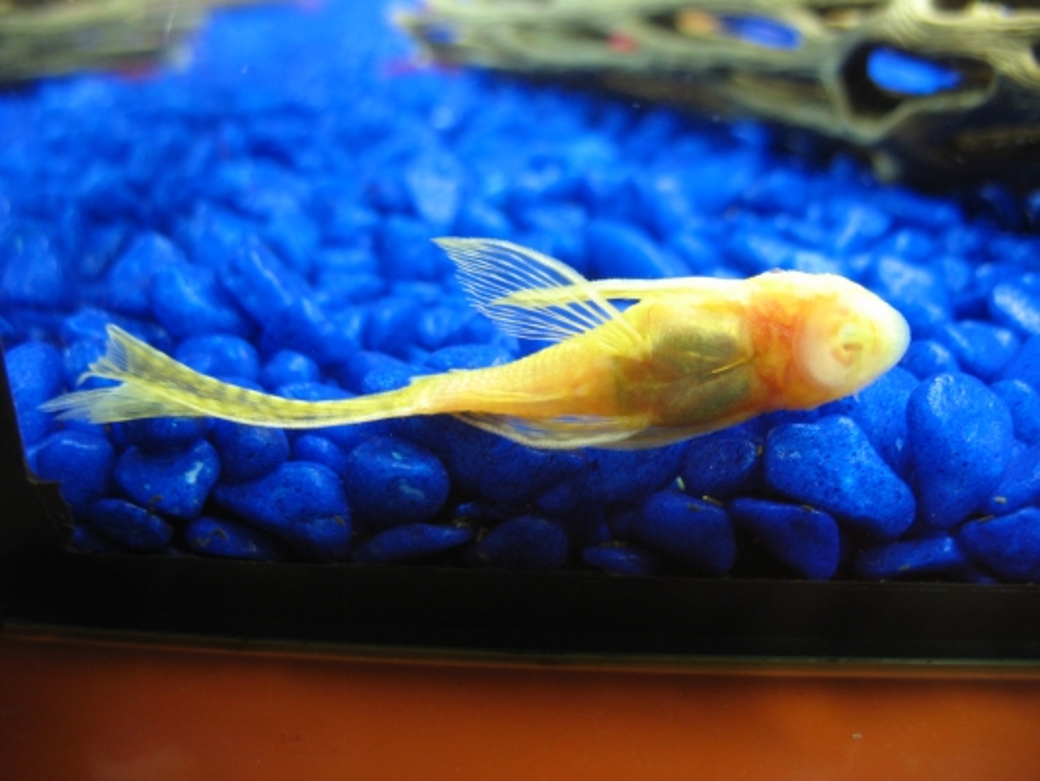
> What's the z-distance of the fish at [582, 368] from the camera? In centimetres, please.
Around 6.4 centimetres.
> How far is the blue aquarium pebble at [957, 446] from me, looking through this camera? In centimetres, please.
Around 6.7 centimetres.
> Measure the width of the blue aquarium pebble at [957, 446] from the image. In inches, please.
Around 0.3 inches.
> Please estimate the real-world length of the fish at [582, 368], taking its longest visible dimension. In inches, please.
Around 2.4 inches.
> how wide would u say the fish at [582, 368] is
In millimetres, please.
Around 13 millimetres.
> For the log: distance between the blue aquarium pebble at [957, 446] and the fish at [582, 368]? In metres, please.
Around 0.028 metres.
